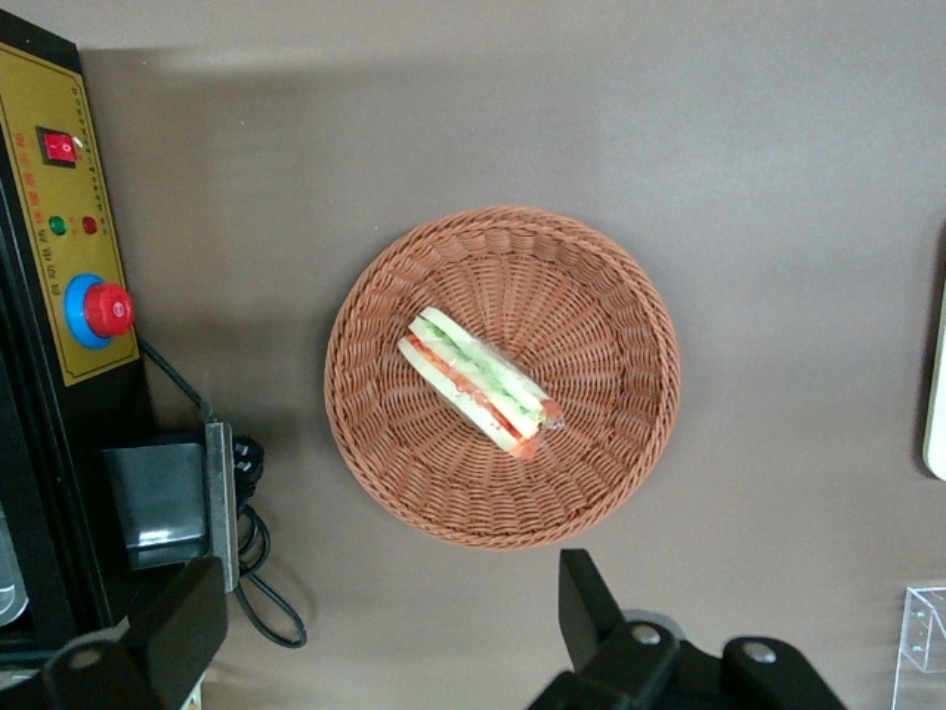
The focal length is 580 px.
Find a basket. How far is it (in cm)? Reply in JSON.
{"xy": [591, 475], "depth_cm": 51.5}
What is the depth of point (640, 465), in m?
0.49
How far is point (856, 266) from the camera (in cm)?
51.0
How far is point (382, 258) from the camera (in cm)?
44.9
